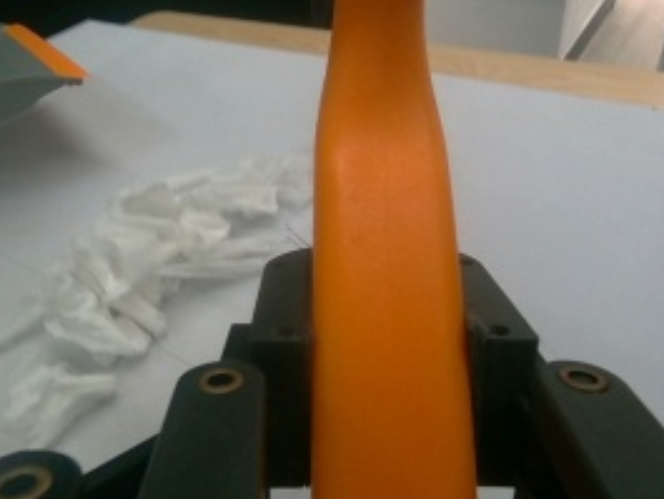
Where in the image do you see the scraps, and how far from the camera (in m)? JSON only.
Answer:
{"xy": [141, 274], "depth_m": 0.244}

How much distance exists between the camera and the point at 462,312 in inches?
3.23

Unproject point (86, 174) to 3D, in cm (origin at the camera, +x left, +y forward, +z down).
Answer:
(16.9, 37.2, -5.2)

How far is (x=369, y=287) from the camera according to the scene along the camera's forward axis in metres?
0.08

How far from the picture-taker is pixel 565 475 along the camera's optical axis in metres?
0.06

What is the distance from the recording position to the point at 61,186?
0.36 meters

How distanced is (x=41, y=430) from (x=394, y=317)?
0.20 meters

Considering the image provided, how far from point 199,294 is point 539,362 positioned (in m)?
0.22

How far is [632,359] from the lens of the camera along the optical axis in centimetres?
21.7

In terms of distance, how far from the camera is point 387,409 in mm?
74

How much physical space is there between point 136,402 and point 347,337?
178 millimetres

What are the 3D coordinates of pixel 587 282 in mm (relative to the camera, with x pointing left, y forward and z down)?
(-116, 250, 15)

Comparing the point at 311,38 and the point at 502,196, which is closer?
the point at 502,196

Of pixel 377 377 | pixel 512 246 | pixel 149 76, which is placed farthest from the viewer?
pixel 149 76

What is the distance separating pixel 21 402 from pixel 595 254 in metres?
0.27

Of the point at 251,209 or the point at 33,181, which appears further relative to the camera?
the point at 33,181

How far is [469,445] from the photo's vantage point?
74 mm

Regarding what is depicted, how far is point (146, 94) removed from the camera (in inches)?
18.07
